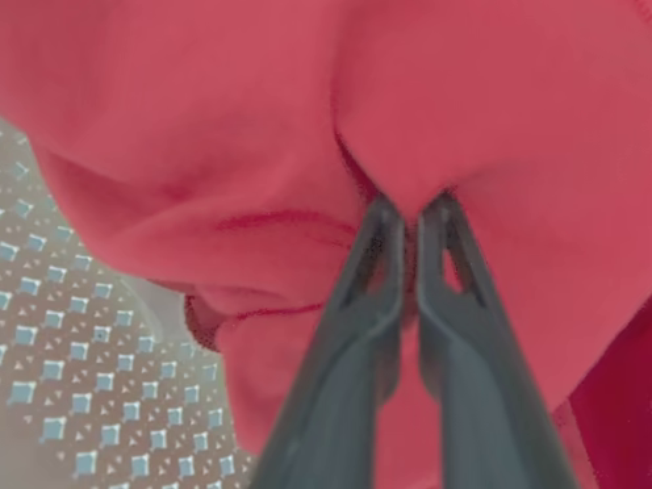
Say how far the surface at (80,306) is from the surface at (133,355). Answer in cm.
Roughly 2.5cm
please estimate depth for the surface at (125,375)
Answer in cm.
Roughly 23.4cm
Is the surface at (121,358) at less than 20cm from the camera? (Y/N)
N
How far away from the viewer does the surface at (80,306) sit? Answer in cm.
Roughly 23.8cm
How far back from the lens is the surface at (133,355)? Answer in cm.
Roughly 24.3cm
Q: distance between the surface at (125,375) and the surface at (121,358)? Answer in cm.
Roughly 0.7cm
